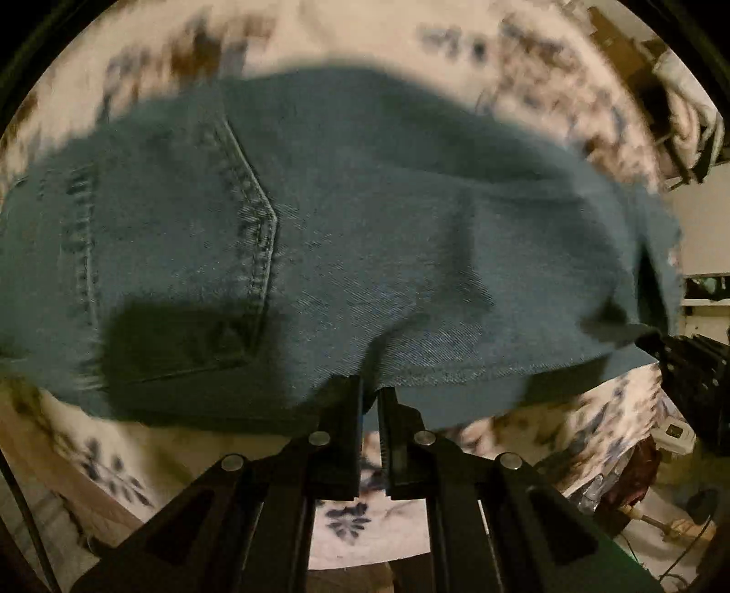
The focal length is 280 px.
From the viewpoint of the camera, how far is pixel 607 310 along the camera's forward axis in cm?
16.8

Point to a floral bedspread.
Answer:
(374,32)
